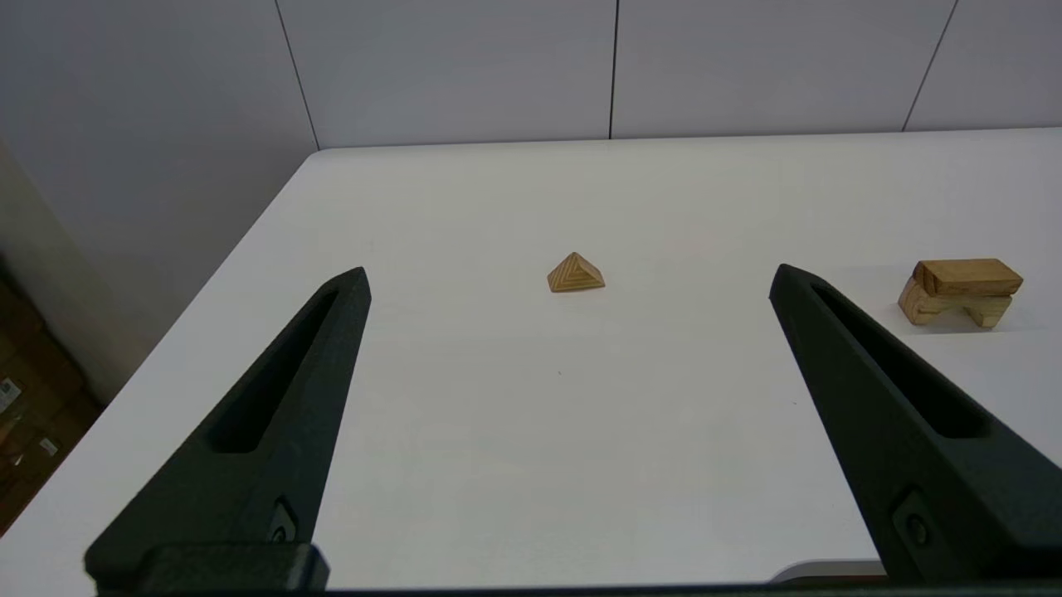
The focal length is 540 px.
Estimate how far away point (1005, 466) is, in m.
0.07
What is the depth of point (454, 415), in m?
0.36
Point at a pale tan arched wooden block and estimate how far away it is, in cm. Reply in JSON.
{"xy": [942, 303], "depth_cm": 40.2}
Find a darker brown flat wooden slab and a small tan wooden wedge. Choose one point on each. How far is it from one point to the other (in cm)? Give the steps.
Darker brown flat wooden slab: pixel (968, 277), depth ≈ 39.2 cm
Small tan wooden wedge: pixel (576, 273), depth ≈ 46.3 cm
Offset across the image ≈ 28.6 cm
Depth offset = 46.3 - 39.2 = 7.1 cm
Straight-line distance = sqrt(offset across the image^2 + depth offset^2) = sqrt(28.6^2 + 7.1^2) = 29.5 cm
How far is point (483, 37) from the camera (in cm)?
64.0
